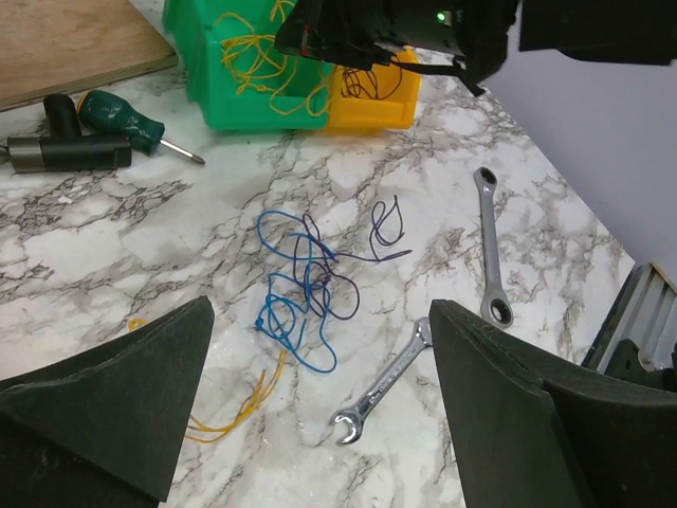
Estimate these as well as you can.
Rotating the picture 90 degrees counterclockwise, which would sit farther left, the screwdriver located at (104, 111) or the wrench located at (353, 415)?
the screwdriver
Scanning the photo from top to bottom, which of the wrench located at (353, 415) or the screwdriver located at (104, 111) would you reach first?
the screwdriver
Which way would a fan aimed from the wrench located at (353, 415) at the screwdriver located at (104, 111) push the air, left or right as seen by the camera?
left
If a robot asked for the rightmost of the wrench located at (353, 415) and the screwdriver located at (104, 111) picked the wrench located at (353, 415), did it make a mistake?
no
